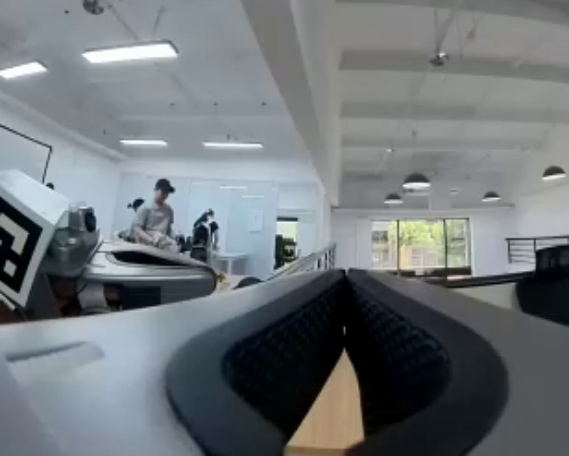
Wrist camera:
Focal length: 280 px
nearer of the surface at x=170, y=65 and the surface at x=357, y=180:
the surface at x=170, y=65
true distance the surface at x=170, y=65 to the surface at x=357, y=180:
4.32 metres
the surface at x=520, y=120 depth:
4.03 metres
farther target (the surface at x=381, y=6, the surface at x=442, y=91):
the surface at x=442, y=91
the surface at x=109, y=87 range from camera:
4.84 metres
